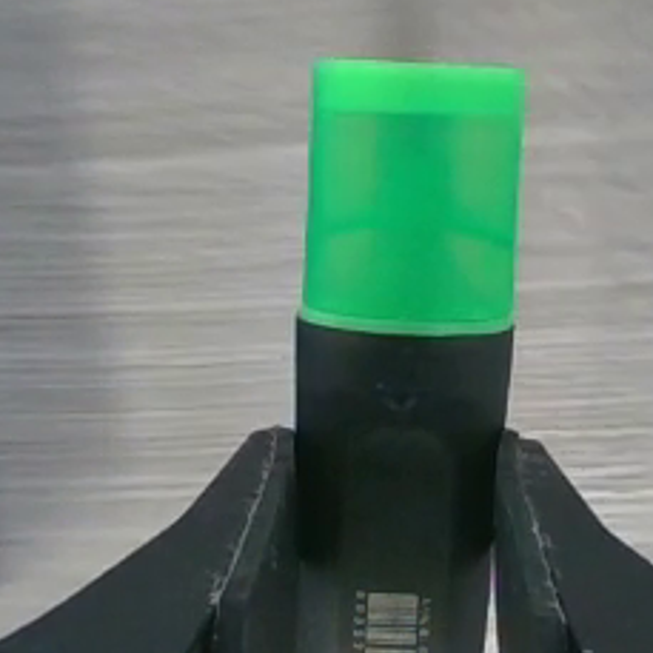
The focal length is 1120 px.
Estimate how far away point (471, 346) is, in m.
0.13
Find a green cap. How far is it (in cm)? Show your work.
Pixel: (417, 141)
Edge pixels: (406, 331), (419, 63)
Span in the image = sqrt((419 - 406)**2 + (331 - 63)**2) = 268 px
Actual span ~ 3.1 cm
Distance = focal length * actual span / span in the image = 1120 * 3.1 / 268 = 13.0 cm
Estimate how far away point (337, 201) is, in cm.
12.9
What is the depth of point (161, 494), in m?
0.25
